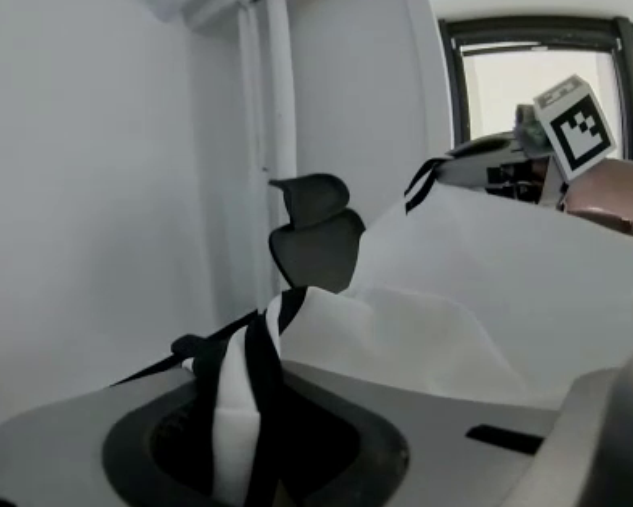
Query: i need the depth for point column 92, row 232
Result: About 0.749m
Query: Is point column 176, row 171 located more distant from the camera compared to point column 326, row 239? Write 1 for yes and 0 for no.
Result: 1
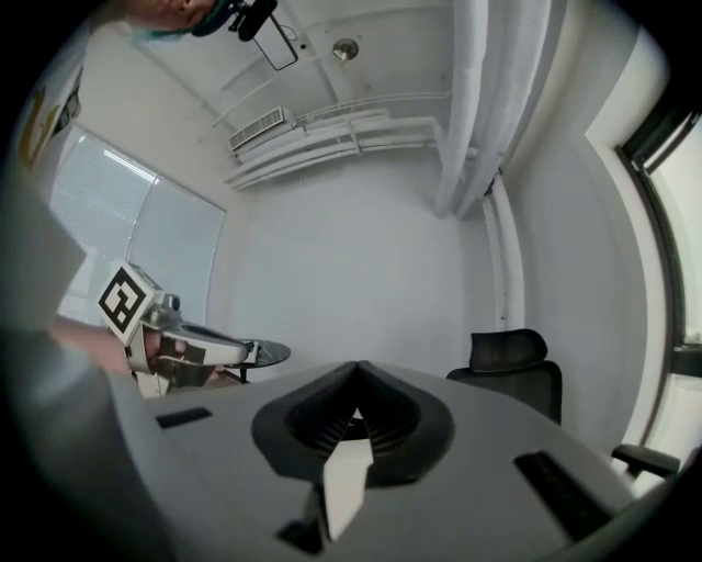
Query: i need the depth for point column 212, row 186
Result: About 1.813m
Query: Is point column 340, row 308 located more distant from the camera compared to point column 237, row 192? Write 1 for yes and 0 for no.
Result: 0
